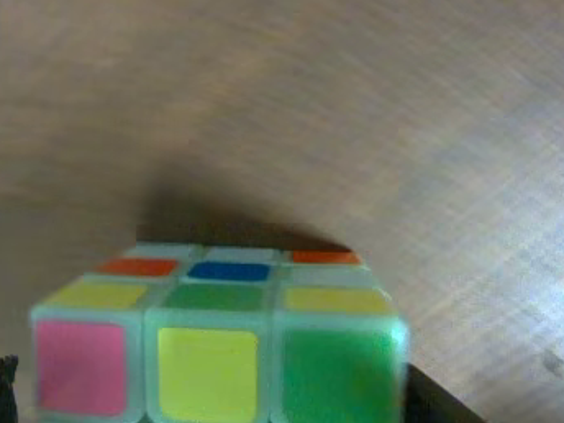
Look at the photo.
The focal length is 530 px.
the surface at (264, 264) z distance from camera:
0.108m
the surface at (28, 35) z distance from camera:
0.123m
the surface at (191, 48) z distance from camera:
0.124m
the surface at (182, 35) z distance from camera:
0.123m
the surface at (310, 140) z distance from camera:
0.126m
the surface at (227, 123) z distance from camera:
0.126m
